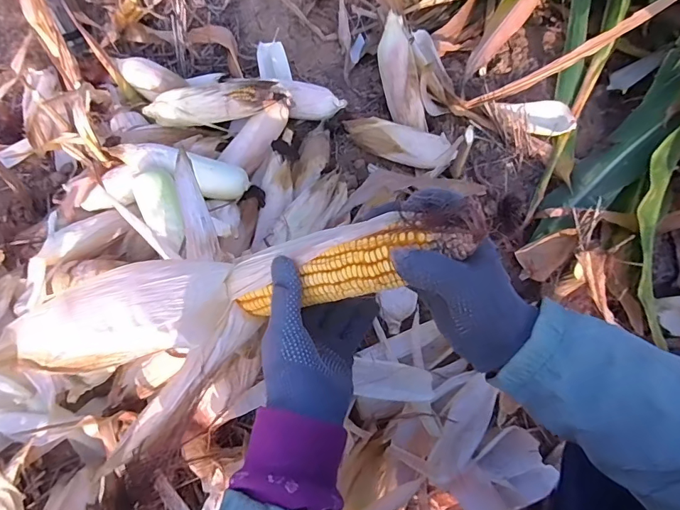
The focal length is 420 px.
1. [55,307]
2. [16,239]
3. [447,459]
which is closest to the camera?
[55,307]

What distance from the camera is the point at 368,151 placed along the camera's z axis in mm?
864

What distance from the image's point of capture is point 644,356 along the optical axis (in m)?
0.280

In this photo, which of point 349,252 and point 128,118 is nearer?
point 349,252

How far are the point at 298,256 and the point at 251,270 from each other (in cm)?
5.6

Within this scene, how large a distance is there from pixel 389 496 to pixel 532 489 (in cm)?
19.3

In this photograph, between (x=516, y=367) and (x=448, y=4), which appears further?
(x=448, y=4)

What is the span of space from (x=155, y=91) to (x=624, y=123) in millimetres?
962

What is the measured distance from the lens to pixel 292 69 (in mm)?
960

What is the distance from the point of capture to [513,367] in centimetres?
28.8

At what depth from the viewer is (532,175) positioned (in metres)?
0.896

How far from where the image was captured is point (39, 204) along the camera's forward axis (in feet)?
2.810

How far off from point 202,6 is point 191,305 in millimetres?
964

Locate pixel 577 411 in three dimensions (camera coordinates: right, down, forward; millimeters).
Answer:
(152, 101, 277)

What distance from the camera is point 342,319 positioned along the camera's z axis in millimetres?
382

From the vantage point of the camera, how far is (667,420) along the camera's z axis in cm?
26.3

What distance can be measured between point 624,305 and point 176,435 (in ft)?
2.354

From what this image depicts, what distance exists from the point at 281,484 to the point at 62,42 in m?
1.046

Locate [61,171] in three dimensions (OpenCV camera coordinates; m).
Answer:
(-0.597, -0.178, 0.892)

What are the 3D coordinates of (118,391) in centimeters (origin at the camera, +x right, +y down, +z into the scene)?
(-32.4, 20.0, 61.0)

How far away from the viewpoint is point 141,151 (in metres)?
0.700

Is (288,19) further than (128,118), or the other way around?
(288,19)

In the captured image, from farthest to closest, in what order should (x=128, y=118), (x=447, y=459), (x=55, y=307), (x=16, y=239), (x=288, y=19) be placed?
(x=288, y=19)
(x=128, y=118)
(x=16, y=239)
(x=447, y=459)
(x=55, y=307)
